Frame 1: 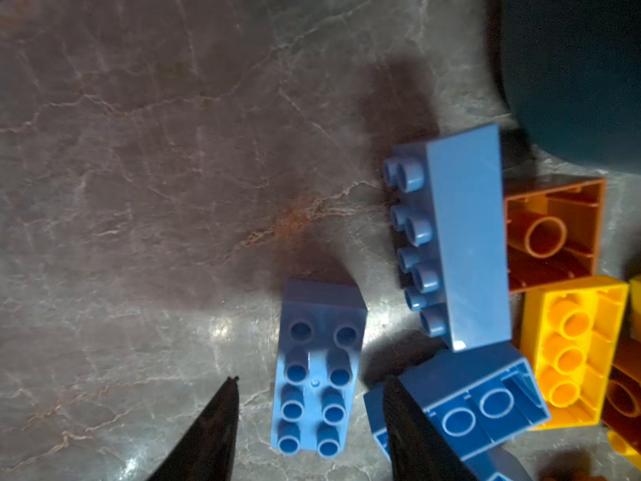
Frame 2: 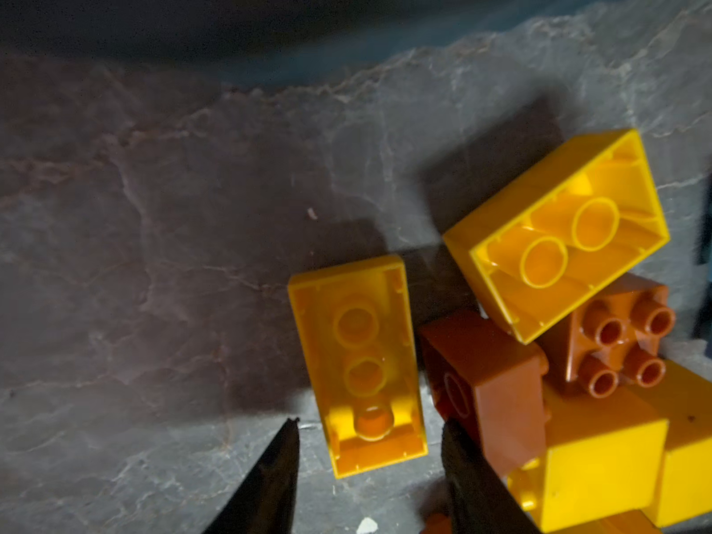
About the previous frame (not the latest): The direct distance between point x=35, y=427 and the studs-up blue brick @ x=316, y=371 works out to 14.6 cm.
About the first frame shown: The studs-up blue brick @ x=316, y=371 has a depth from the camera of 10.4 cm.
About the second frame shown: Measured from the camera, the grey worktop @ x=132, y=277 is 8.9 cm away.
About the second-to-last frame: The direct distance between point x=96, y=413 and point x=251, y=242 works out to 11.4 cm.
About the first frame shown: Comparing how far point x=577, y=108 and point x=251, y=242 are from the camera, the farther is point x=251, y=242.
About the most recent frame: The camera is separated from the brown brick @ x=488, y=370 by 7.5 cm.
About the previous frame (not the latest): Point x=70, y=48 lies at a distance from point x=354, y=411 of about 17.9 cm.
